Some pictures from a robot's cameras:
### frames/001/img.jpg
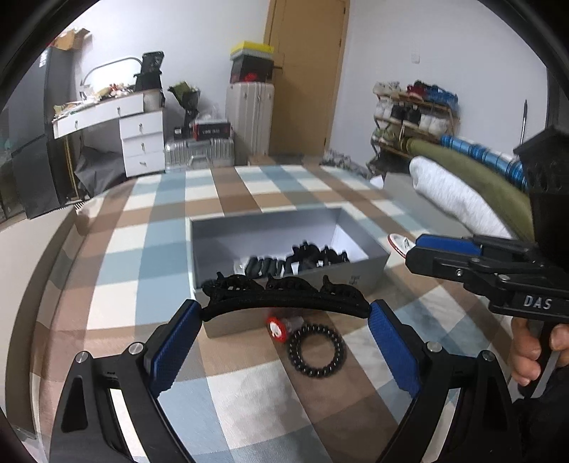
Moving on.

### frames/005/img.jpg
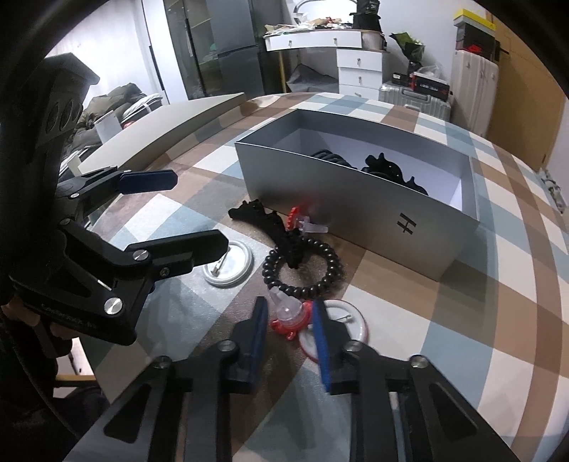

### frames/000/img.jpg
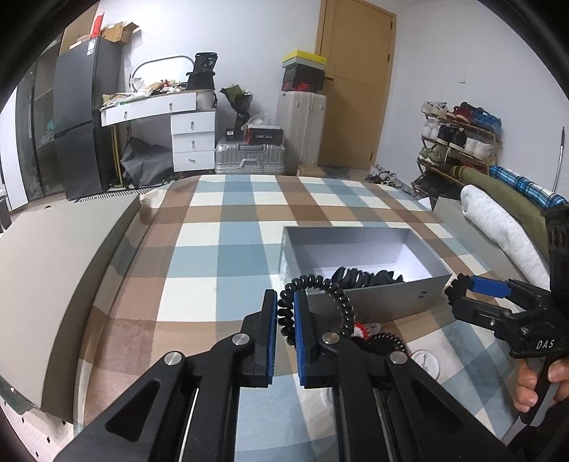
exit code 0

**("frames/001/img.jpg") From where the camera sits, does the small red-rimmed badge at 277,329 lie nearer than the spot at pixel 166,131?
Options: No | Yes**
Yes

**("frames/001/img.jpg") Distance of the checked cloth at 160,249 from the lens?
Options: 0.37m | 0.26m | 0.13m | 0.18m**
0.26m

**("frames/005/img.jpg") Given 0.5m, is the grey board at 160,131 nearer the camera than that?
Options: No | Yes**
Yes

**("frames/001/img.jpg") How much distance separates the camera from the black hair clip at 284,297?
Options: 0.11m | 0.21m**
0.11m

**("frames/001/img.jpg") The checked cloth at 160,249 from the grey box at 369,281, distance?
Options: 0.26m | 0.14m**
0.26m

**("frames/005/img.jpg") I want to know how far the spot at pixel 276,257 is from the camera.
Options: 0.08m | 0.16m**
0.16m

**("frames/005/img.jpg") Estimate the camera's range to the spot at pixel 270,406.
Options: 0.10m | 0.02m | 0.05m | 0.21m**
0.10m

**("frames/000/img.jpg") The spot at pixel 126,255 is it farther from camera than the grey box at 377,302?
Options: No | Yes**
Yes

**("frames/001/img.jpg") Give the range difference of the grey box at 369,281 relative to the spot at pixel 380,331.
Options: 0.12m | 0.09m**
0.12m

